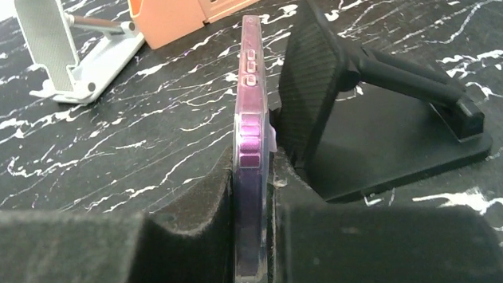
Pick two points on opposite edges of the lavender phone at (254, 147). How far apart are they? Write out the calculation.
Physical size ≈ 1.1 cm
Edges: (234, 147), (269, 148)
Apparent size = √((269 - 234)² + (148 - 147)²) = 35 px
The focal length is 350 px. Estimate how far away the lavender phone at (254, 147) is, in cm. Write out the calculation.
Depth = focal length × physical size / apparent size = 350 × 1.1 / 35 = 11.0 cm
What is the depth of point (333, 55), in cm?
14.0
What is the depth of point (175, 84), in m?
0.32
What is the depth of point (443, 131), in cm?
20.3
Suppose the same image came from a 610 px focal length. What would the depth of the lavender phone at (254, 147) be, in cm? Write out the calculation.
Depth = focal length × physical size / apparent size = 610 × 1.1 / 35 = 19.2 cm
